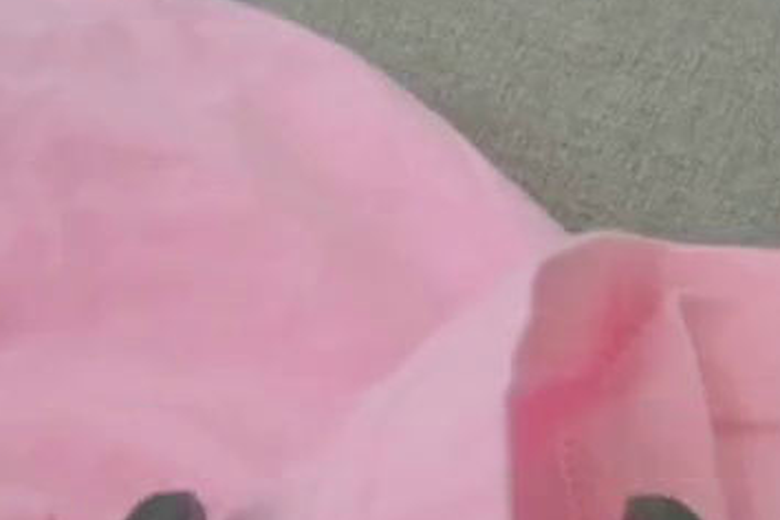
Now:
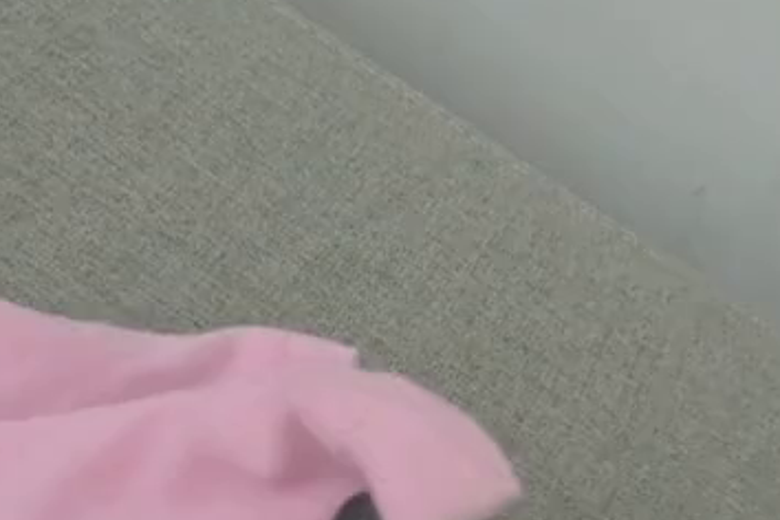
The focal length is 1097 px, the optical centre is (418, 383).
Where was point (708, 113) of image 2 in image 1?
out of view
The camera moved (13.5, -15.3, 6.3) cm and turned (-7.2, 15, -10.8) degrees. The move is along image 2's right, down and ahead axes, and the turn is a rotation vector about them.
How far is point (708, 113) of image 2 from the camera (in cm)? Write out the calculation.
Match in image 1: out of view, so can't triangulate
Depth by eye ≈ 33.6 cm
